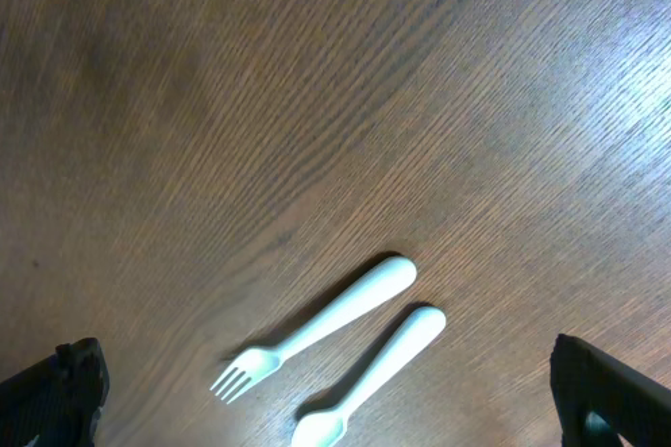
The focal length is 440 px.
What's the along-axis gap between the gripper tips and the white spoon @ [397, 350], in meters? Digits only.
0.136
Could you estimate how far the fork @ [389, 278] is from the fingertips of the gripper, in meters? Digits only.
0.157
How should I move, left or right, to get my gripper in line with the white spoon @ [397, 350]?
right
